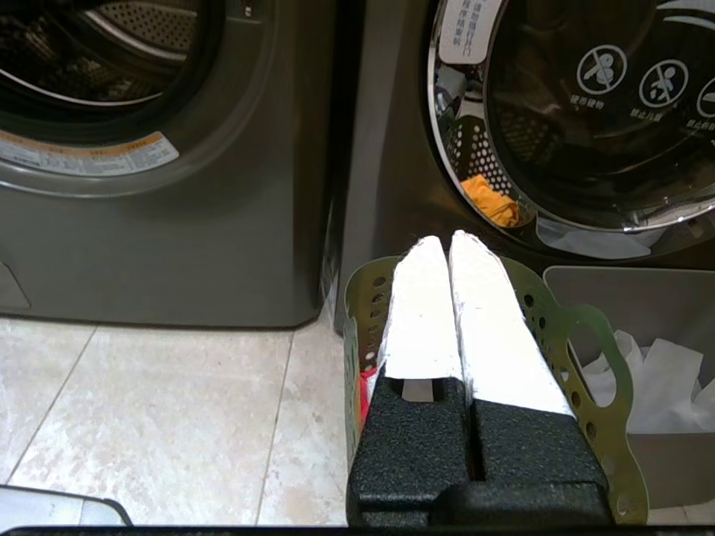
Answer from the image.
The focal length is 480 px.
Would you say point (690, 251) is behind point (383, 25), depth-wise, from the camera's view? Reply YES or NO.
YES.
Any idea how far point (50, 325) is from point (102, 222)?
Approx. 28.5 cm.
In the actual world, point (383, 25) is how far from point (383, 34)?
Approx. 0.9 cm.
